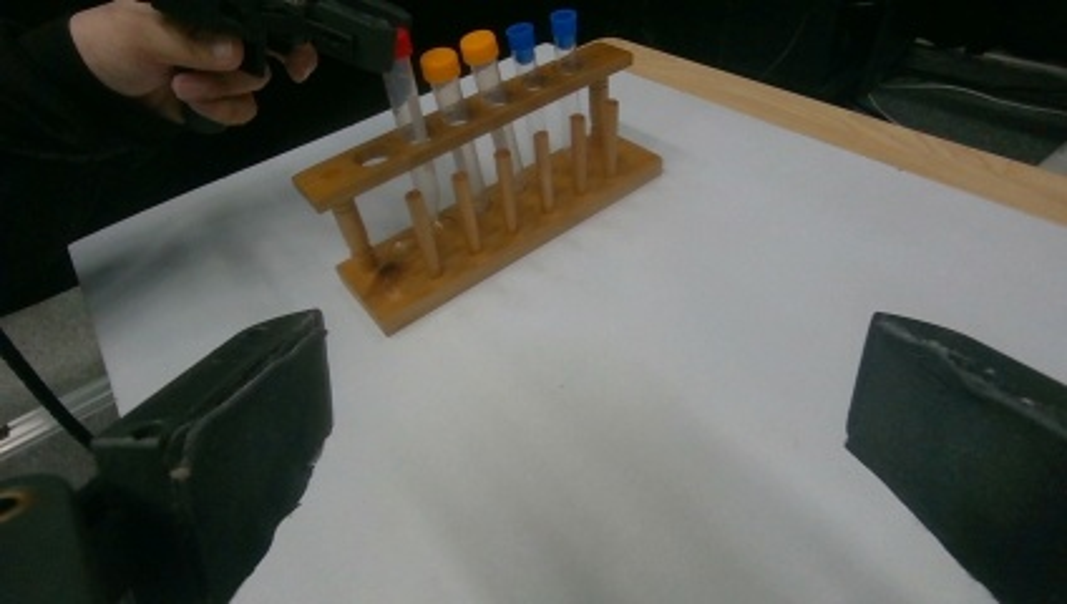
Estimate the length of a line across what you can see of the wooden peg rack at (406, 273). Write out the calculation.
Real size ≈ 20.3 cm
Edge pixels: (350, 250), (618, 116)
Size in the image = sqrt((618 - 350)^2 + (250 - 116)^2) = 300 px
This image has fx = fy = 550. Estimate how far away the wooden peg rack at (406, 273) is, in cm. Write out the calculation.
Distance from the camera = focal length * real size / size in the image = 550 * 20.3 / 300 = 37.2 cm
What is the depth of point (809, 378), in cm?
27.8
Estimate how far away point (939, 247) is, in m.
0.333
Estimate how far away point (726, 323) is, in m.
0.309
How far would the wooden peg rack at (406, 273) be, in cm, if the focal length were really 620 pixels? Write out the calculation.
Distance from the camera = focal length * real size / size in the image = 620 * 20.3 / 300 = 42.0 cm
